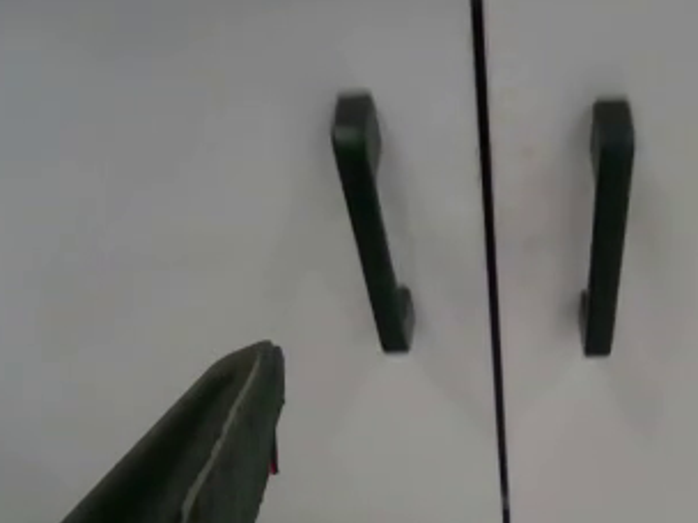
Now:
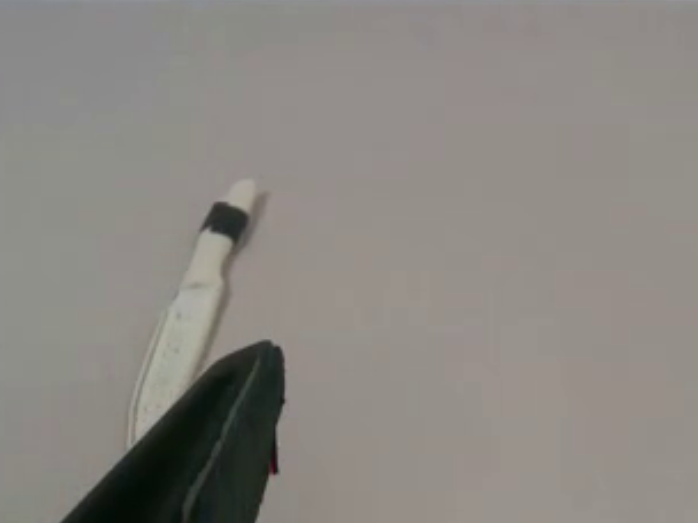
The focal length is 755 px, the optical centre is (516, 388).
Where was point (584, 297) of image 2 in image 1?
out of view
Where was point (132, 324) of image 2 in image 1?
out of view
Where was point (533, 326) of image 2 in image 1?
out of view
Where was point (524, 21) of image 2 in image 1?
out of view
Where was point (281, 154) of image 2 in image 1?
out of view
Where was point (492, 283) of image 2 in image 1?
out of view
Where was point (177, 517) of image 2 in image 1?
on the gripper
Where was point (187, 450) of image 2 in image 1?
on the gripper
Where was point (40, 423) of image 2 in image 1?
out of view
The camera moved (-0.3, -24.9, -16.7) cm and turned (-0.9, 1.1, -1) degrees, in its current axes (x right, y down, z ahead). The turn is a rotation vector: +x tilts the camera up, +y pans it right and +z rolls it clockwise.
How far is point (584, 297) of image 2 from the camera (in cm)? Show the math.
Match in image 1: out of view, so can't triangulate
Depth ~ 42.2 cm
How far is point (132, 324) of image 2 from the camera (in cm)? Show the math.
Match in image 1: out of view, so can't triangulate
Depth ~ 40.8 cm
